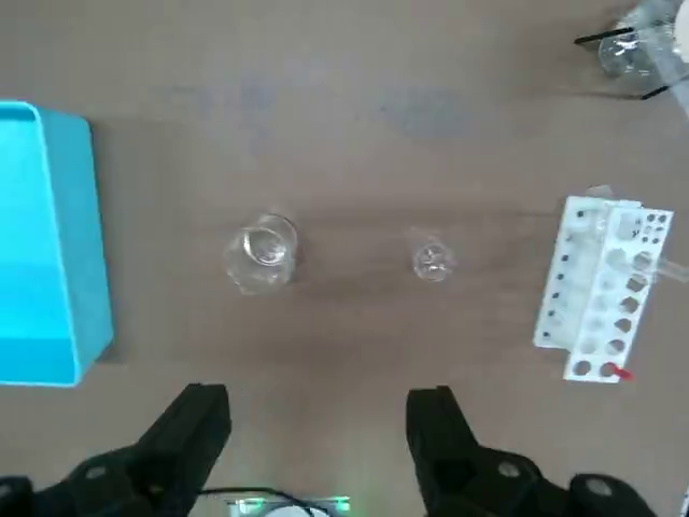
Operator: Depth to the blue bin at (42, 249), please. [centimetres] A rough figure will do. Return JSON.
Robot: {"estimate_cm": 55}
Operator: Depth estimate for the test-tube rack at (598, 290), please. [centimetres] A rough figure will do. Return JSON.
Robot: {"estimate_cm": 49}
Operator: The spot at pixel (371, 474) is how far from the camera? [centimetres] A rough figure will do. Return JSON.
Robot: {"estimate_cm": 67}
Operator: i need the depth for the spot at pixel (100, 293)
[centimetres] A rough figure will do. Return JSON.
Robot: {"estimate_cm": 55}
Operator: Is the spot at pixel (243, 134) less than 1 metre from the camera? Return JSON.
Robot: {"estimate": true}
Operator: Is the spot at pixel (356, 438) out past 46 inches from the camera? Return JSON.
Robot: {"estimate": false}
